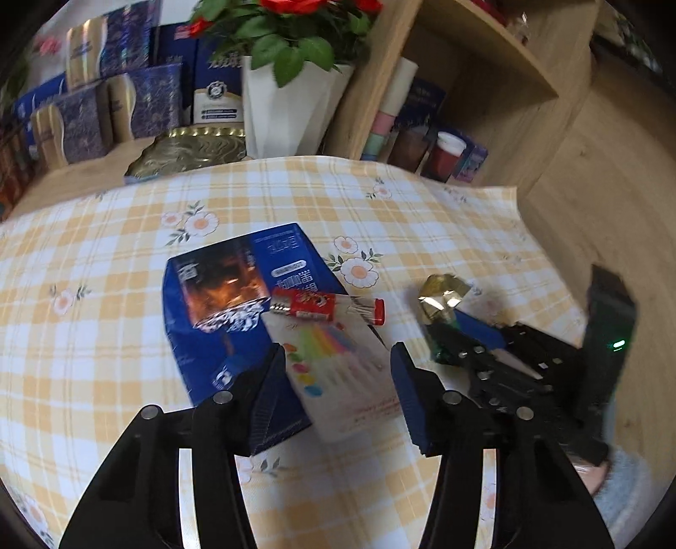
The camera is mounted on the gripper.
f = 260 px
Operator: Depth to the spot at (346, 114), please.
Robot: Roughly 13.9 inches from the viewpoint.
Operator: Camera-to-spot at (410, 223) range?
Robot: Looks like 13.7 inches.
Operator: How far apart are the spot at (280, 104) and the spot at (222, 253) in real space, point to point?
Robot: Just about 9.6 inches.
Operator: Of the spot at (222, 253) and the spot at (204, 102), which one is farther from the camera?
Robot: The spot at (204, 102) is farther.
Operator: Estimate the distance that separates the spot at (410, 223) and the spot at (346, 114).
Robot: Roughly 8.0 inches in a straight line.
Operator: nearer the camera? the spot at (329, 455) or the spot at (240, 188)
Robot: The spot at (329, 455) is closer.
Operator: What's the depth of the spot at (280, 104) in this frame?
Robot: It's about 11.4 inches away.
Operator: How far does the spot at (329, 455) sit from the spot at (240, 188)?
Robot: About 11.8 inches.
